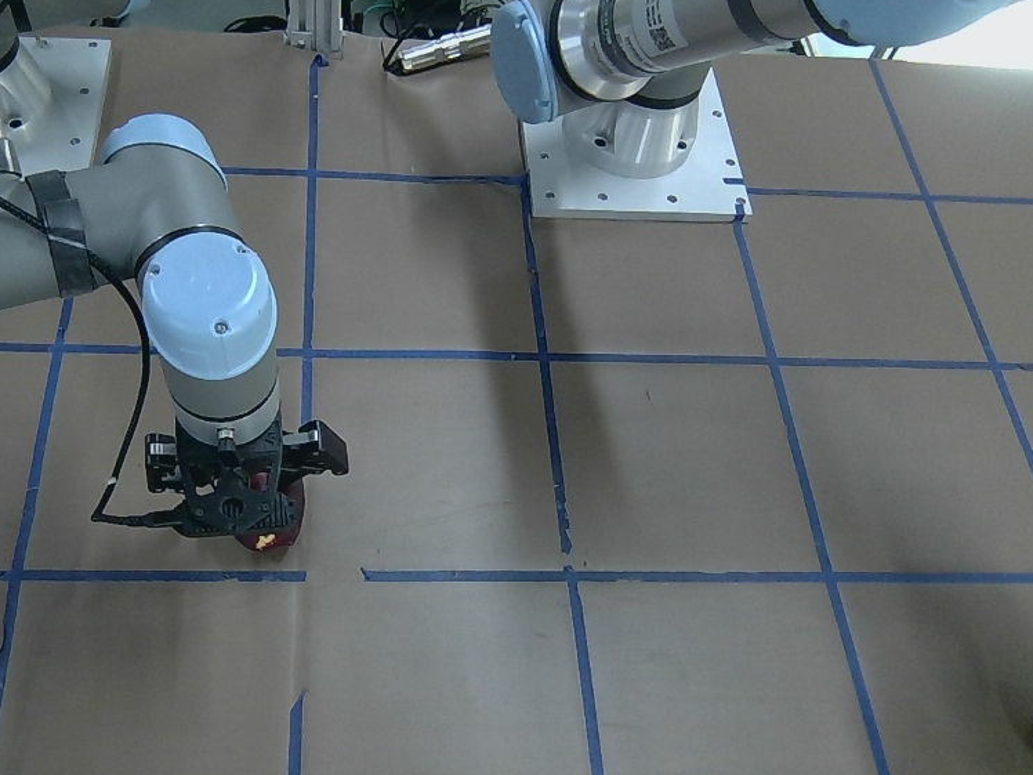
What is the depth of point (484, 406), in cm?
94.5
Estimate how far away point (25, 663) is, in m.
0.801
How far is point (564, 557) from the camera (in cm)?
87.2
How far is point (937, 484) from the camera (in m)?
0.935
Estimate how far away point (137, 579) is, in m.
0.845
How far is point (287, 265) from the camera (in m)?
1.025
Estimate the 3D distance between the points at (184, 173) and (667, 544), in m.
0.544
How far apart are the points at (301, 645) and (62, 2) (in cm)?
67.0
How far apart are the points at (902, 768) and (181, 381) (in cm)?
66.3
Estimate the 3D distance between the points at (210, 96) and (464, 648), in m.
0.724
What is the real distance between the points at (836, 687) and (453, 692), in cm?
33.1
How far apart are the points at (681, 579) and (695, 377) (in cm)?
22.7
